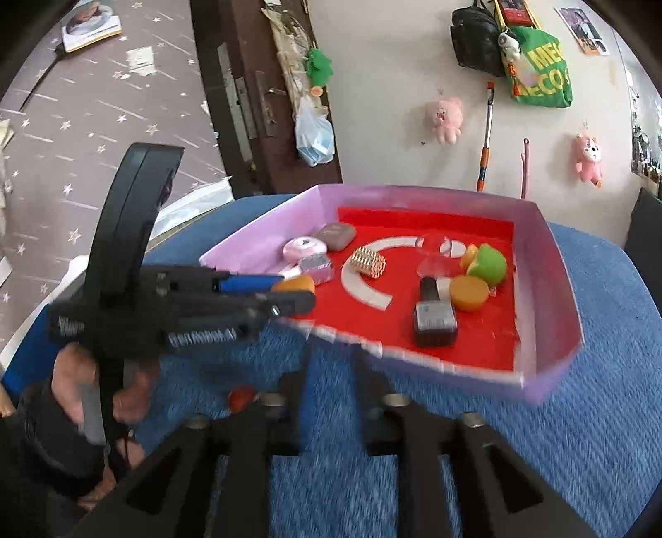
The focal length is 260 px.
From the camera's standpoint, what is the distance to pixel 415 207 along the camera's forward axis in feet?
1.013

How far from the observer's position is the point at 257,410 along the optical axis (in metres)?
0.073

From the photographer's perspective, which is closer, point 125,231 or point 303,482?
point 125,231

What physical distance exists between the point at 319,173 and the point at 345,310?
44.85 inches

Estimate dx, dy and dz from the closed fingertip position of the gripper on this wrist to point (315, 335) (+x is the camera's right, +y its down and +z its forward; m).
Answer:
(-0.012, -0.005, 0.040)

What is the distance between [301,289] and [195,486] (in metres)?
0.145

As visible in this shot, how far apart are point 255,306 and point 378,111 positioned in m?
1.402

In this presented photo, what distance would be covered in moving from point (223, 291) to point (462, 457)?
18.9 cm

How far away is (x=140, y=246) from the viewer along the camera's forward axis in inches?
3.55

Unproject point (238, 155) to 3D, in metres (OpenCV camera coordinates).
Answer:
(-0.943, -1.328, 2.191)

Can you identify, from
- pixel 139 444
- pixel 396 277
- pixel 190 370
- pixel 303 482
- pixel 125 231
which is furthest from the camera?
pixel 396 277

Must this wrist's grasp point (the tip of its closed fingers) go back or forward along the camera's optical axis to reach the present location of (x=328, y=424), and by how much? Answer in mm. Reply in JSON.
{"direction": "forward", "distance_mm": 21}

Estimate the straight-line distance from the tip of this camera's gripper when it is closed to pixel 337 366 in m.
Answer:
0.063

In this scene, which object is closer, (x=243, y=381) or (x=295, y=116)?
(x=243, y=381)

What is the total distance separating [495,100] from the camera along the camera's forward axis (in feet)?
2.441

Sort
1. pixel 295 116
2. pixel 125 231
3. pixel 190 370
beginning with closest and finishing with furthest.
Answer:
pixel 125 231 → pixel 190 370 → pixel 295 116

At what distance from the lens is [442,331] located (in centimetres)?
16.8

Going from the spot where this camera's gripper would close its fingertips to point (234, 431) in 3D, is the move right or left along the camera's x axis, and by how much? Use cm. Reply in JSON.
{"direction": "left", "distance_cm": 3.0}

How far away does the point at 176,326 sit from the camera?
95 mm

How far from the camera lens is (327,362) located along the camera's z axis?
0.627 ft

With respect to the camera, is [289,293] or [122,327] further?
[289,293]

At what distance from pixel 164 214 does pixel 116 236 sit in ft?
2.395

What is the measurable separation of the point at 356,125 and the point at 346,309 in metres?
1.386

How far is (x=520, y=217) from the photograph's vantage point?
23.2cm

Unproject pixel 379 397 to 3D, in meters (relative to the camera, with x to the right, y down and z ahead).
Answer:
(0.017, 0.039, 0.083)

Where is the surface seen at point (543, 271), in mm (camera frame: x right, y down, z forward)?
(188, -14, 167)

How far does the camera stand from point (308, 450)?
0.136 metres
